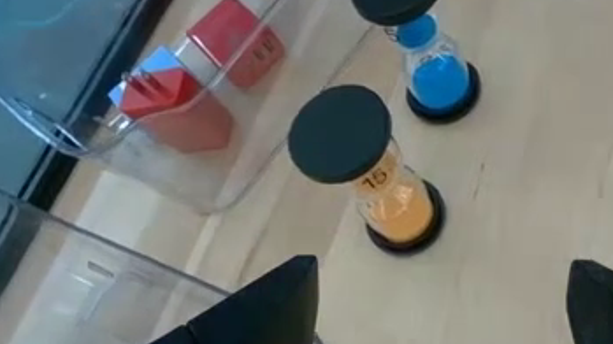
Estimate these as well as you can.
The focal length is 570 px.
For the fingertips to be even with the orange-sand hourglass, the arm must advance 13.4 centimetres.
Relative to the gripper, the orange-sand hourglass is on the left.
